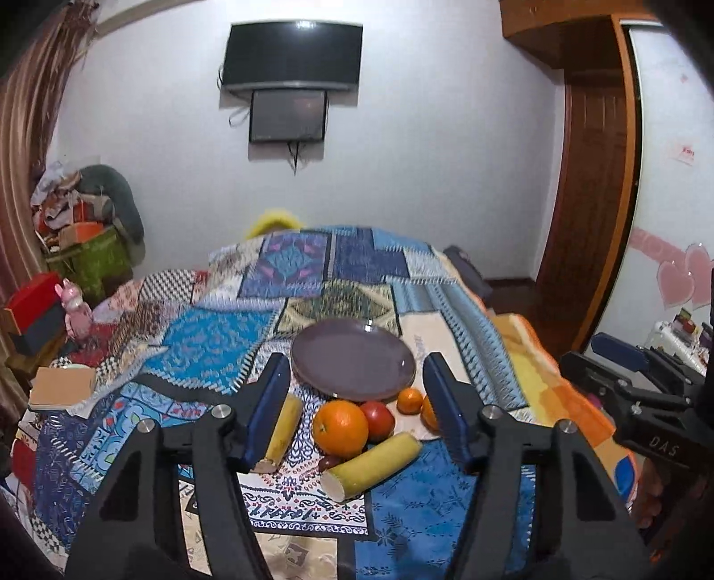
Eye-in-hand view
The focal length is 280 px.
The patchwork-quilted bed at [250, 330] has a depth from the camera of 49.0 centimeters.
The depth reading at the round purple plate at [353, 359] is 41.8 centimeters.
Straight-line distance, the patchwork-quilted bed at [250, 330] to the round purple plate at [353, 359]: 21.2 centimeters.
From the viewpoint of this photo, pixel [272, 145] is 127.5 centimeters away.
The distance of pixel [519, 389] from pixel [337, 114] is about 147.7 centimeters.
